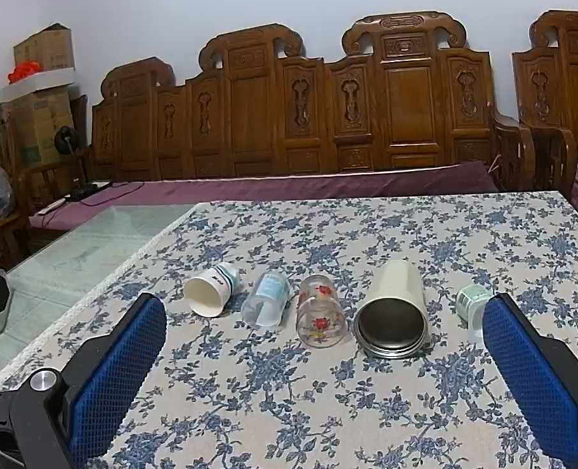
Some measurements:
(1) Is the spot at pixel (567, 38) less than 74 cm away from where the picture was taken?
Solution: No
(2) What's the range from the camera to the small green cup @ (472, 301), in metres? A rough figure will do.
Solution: 0.46 m
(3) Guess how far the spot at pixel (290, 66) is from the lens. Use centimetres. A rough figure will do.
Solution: 161 cm
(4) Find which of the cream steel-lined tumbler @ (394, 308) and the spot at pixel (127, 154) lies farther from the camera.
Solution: The spot at pixel (127, 154)
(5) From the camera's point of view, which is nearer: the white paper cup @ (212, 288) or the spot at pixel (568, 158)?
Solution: The white paper cup @ (212, 288)
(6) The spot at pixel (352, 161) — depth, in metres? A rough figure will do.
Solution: 1.59 m
